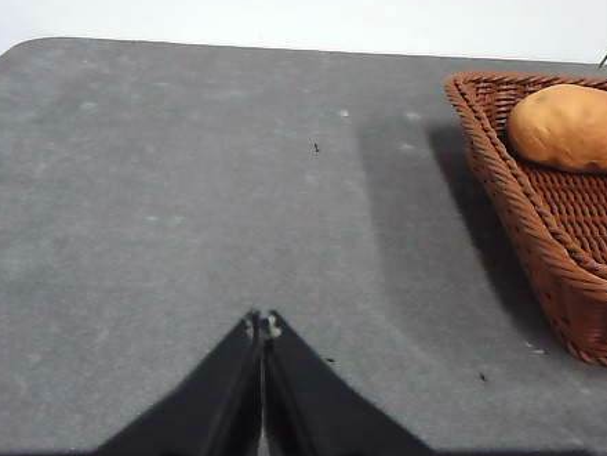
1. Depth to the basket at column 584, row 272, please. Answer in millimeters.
279 millimeters.
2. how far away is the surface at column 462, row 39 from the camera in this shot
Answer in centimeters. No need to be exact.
Approximately 75 centimeters.
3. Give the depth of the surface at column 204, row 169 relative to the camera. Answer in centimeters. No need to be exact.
About 47 centimeters from the camera.
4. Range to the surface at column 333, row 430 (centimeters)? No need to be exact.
Approximately 8 centimeters.
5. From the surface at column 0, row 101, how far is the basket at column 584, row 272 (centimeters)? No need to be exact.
The distance is about 50 centimeters.
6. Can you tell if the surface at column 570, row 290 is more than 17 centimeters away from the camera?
yep
